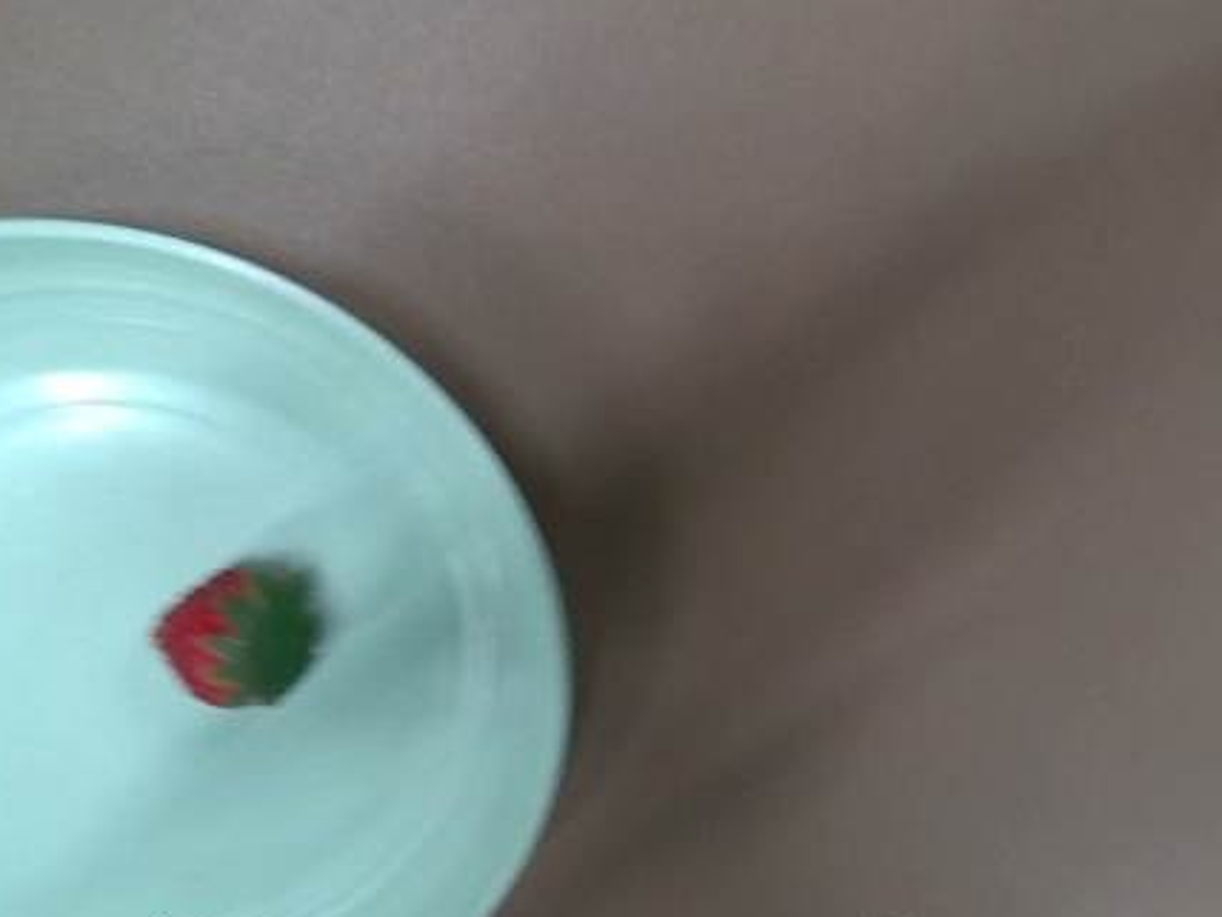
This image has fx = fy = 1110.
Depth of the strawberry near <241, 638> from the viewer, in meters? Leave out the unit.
0.226
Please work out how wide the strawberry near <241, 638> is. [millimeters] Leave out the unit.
37
